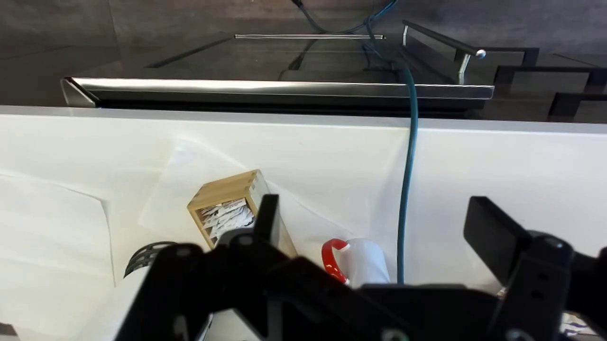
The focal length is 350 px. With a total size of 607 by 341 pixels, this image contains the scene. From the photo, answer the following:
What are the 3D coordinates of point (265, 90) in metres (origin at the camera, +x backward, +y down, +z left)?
(-0.476, -0.112, 0.055)

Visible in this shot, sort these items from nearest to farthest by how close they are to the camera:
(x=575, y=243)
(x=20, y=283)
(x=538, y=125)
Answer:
(x=538, y=125)
(x=575, y=243)
(x=20, y=283)

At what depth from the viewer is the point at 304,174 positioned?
1.577 ft

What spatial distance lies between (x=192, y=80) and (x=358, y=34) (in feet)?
2.656

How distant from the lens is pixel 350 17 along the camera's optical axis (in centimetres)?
113.4

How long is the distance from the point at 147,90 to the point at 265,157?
194 mm

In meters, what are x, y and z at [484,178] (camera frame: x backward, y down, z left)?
(-0.453, 0.009, -0.232)

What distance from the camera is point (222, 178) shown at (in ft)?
1.629

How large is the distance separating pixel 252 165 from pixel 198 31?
913 millimetres

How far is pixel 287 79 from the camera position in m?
0.480

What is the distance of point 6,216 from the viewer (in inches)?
22.56

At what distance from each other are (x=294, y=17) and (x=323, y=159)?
0.848 metres

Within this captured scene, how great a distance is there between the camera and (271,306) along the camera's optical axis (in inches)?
3.81

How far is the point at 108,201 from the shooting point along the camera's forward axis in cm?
53.6

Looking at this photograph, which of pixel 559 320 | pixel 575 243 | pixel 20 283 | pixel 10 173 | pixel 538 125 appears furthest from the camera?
pixel 20 283

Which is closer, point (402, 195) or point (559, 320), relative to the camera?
point (559, 320)

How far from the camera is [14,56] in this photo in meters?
1.252

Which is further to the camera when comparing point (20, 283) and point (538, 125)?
point (20, 283)

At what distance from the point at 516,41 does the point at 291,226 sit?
105.0 cm

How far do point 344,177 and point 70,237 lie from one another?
0.466 metres

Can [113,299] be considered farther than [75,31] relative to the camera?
No

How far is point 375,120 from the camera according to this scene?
451 millimetres

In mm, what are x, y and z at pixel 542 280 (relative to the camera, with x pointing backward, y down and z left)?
(-89, 28, -60)
